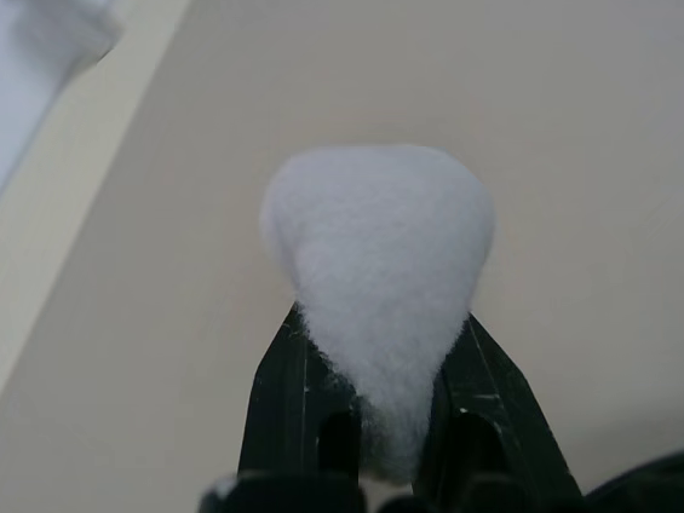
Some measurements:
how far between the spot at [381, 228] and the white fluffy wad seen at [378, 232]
0.1 cm
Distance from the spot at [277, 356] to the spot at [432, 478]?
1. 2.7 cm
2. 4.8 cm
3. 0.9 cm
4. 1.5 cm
1
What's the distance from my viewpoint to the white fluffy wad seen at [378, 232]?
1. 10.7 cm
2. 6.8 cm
2
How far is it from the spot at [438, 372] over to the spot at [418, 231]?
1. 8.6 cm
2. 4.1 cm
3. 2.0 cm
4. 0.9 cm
3
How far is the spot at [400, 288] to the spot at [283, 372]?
1.9 cm
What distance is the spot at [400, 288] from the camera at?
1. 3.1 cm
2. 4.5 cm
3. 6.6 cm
3
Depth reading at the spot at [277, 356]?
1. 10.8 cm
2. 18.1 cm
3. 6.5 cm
3
